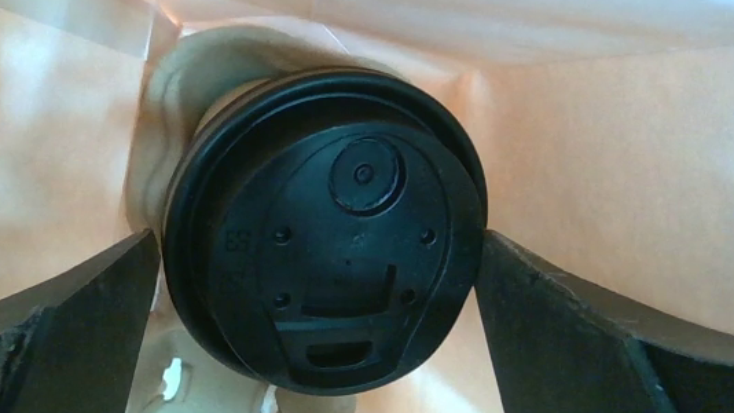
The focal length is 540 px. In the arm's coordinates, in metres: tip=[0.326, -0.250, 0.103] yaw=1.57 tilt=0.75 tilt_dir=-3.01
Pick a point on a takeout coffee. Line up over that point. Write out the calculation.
Takeout coffee: pixel (326, 226)
Spot straight below the gripper: (312, 245)
Error right in the picture ≈ 0.006 m
Error up in the picture ≈ 0.009 m
Picture right, in the arm's axes = (cos(yaw), sin(yaw)) = (cos(1.57), sin(1.57)) = (0.001, 1.000)
Picture up, in the arm's axes = (-sin(yaw), cos(yaw)) = (-1.000, 0.001)
Move = error right × picture right + error up × picture up = 0.006 × (0.001, 1.000) + 0.009 × (-1.000, 0.001) = (-0.009, 0.006) m
New position = tip + move = (0.326, -0.250) + (-0.009, 0.006) = (0.317, -0.244) m
Length of the move = √((-0.009)² + 0.006²) = 0.011 m
Lined up already (within 0.02 m)? 0.011 < 0.02, so yes
